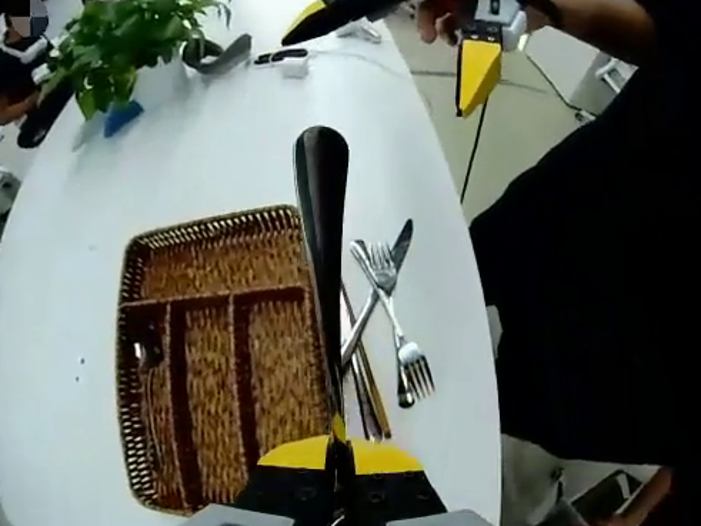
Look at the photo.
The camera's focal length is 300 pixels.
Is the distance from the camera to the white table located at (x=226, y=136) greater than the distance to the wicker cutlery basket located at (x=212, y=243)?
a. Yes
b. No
a
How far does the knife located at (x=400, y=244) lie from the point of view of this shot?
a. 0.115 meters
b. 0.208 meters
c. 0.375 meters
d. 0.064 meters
c
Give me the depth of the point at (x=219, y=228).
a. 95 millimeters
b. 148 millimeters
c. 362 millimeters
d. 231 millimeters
c
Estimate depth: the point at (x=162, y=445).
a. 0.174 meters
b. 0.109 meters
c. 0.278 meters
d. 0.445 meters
c
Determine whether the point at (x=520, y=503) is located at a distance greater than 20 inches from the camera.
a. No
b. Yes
b
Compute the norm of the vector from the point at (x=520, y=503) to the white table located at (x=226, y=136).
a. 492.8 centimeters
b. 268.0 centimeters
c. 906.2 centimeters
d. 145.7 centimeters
d
